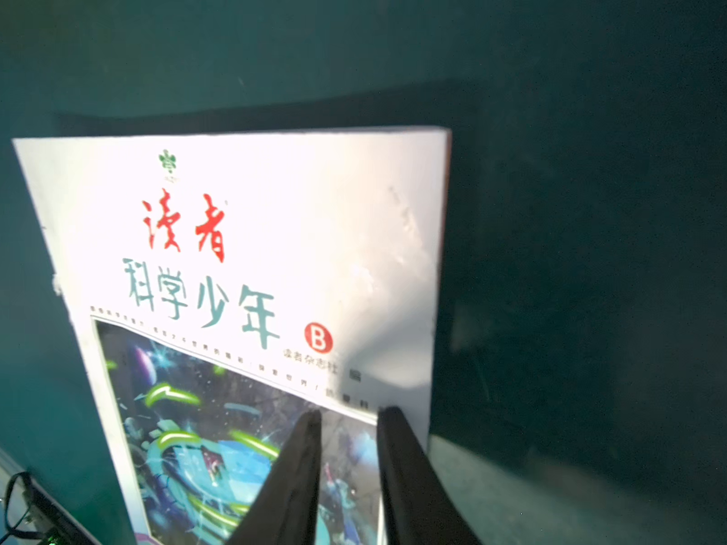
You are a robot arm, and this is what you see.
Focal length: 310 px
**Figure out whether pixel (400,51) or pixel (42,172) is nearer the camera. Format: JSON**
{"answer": "pixel (400,51)"}

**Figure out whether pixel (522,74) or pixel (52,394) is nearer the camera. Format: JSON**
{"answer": "pixel (522,74)"}

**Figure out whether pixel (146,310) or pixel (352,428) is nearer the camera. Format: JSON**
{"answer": "pixel (352,428)"}

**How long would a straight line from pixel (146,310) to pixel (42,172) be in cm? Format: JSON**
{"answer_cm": 7.7}

